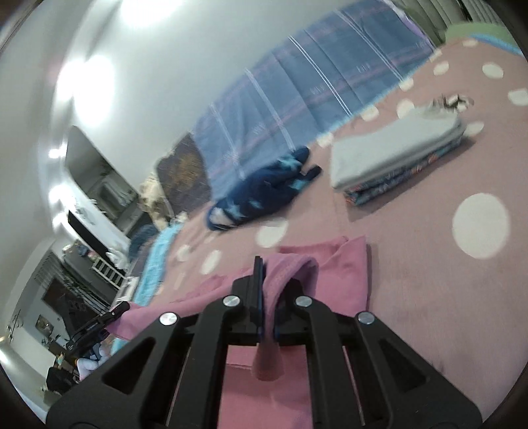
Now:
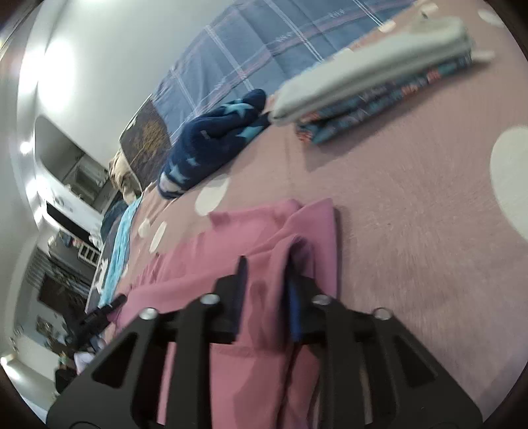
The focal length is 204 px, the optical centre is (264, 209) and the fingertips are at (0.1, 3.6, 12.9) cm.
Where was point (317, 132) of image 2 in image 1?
[358, 197]
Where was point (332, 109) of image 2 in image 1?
[368, 184]
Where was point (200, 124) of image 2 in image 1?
[265, 176]
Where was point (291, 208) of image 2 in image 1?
[342, 241]
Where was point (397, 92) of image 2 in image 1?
[408, 171]
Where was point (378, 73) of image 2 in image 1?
[397, 162]
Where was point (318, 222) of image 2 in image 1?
[356, 252]
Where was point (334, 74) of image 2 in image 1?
[371, 162]
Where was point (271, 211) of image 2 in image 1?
[328, 244]
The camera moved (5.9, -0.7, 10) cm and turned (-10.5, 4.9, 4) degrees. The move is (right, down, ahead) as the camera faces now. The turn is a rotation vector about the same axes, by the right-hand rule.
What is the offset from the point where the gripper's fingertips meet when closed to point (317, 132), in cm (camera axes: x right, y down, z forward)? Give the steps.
Match in image 1: (358, 197)
Lens distortion: too large to triangulate
Depth by eye ~ 16.1 cm
Right of the camera ~ 4.5 cm
Down from the camera ~ -6.6 cm
From the fingertips = (right, down, depth) - fingertips = (4.5, -6.6, 16.1) - (0.1, 3.6, 12.9) = (4.4, -10.2, 3.2) cm
Would closing now pinch that exact spot? no
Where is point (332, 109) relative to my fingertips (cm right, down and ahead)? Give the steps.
Match in image 1: (368, 184)
Lens distortion: too large to triangulate
Depth by eye ~ 14.3 cm
Right of the camera ~ 5.5 cm
Down from the camera ~ -8.0 cm
From the fingertips = (right, down, depth) - fingertips = (5.5, -8.0, 14.3) - (0.1, 3.6, 12.9) = (5.4, -11.6, 1.4) cm
Would closing now pinch that exact spot? no
